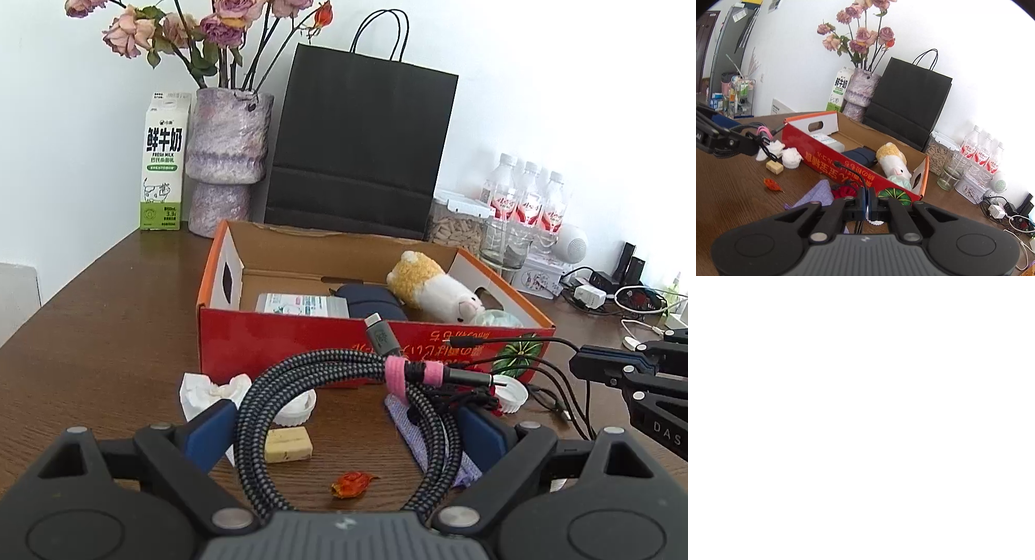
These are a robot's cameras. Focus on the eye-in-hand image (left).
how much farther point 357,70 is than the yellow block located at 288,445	0.297 m
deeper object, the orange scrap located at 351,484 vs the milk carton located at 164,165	the milk carton
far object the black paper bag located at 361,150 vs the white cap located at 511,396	the black paper bag
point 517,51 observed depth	0.604 m
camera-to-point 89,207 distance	0.671 m
